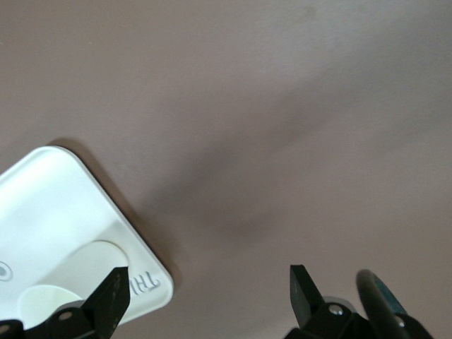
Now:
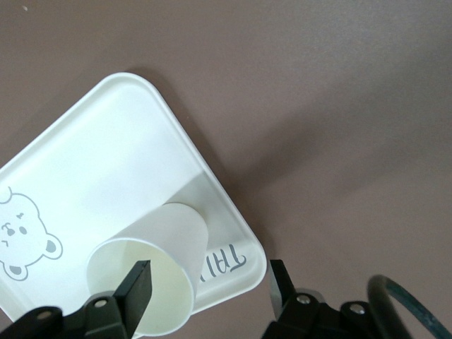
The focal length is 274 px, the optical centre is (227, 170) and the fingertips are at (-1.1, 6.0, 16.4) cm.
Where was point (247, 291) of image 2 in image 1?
[161, 306]
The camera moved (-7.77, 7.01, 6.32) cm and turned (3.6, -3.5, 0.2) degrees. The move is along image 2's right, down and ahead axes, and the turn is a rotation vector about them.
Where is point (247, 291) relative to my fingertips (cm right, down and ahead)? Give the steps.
In image 1: (161, 306)
Lens distortion: small
Without the rotation = (161, 306) rotated by (-3.6, 3.5, -0.2) degrees = (177, 326)
Shift in x = 177 − 247 = -70 px
Pixels from centre = 177 − 227 = -50 px
Depth = (focal length × move right − pixels from centre × move ahead) ÷ shift = (274 × (-7.77) − (-50) × 6.32) ÷ (-70) = (-2128.98 − (-316)) ÷ (-70) = -1812.98 ÷ (-70) = 25.9 cm
Right of the camera = (x − centre x) × depth ÷ focal length = (247 − 227) × 25.9 ÷ 274 = 1.9 cm
Down from the camera = (y − centre y) × depth ÷ focal length = (291 − 170) × 25.9 ÷ 274 = 11.4 cm
From the fingertips = (right, down, depth) − fingertips = (1.9, 11.4, 25.9) − (-1.1, 6.0, 16.4) = (3.0, 5.4, 9.5) cm
Between the fingers? no
